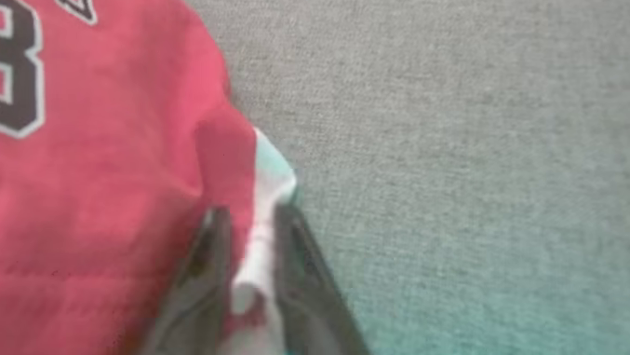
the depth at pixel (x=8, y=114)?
Roughly 75 mm

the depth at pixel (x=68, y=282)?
Roughly 69 mm

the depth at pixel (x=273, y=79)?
Roughly 133 mm

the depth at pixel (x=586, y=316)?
Roughly 90 mm

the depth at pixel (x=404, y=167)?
Roughly 112 mm

